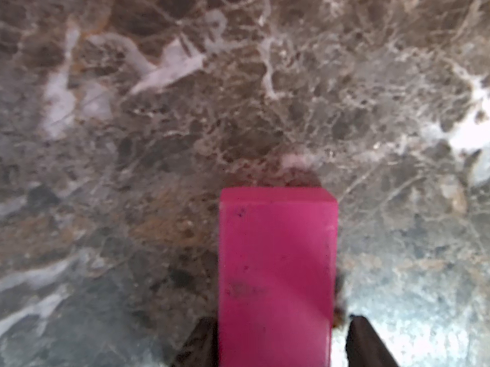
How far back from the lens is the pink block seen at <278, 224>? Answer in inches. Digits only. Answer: 3.1
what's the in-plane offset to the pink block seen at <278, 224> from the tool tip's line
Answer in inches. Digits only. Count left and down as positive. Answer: (0.0, -1.4)
